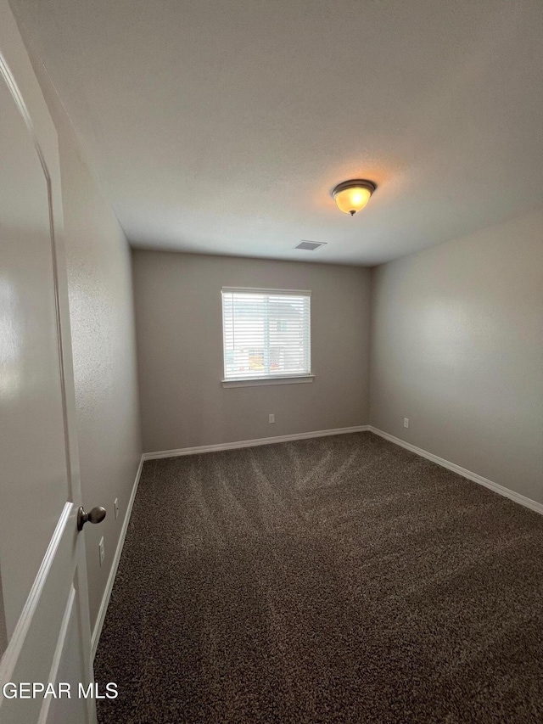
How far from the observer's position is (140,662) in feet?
4.12

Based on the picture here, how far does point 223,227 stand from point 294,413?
246cm

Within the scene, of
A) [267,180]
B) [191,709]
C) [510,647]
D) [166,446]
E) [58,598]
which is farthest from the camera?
[166,446]

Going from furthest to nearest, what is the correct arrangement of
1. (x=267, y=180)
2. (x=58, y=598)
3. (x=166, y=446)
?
(x=166, y=446) > (x=267, y=180) > (x=58, y=598)

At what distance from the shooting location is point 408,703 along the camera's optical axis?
3.70ft

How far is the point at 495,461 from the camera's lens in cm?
266

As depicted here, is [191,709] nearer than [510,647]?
Yes

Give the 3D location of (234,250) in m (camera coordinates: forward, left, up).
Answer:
(3.30, 0.42, 1.28)

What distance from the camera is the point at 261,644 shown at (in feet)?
4.36

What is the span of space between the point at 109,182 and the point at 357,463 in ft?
11.0

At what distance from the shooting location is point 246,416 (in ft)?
12.2

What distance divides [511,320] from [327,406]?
7.47 ft

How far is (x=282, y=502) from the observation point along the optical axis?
248 centimetres

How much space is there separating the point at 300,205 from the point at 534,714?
2898 millimetres

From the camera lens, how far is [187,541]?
2.01 meters

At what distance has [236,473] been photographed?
3.00 metres

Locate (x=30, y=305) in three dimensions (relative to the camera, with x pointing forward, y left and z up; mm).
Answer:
(574, 483, 114)

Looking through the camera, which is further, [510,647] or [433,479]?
[433,479]

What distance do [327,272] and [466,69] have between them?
283 centimetres

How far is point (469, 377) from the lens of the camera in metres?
2.86

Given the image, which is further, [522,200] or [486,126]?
[522,200]

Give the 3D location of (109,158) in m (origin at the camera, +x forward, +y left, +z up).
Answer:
(1.61, 0.91, 1.14)

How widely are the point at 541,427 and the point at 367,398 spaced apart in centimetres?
212
